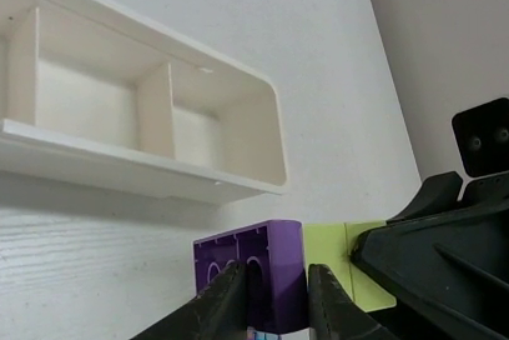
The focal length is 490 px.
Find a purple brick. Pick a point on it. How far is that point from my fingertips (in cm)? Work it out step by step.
Where the fingertips would meet: pixel (285, 274), depth ~ 14.9 cm
Purple brick: pixel (270, 250), depth ~ 14.1 cm
Forward = object depth - fingertip depth = 14.1 - 14.9 = -0.8 cm
Right of the fingertips ~ -0.4 cm
Down from the fingertips ~ -0.8 cm
Distance = sqrt(forward**2 + right**2 + down**2) = sqrt((-0.8)**2 + (-0.4)**2 + (-0.8)**2) = 1.2 cm
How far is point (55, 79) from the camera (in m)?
0.304
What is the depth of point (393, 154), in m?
0.685
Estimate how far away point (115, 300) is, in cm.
30.1
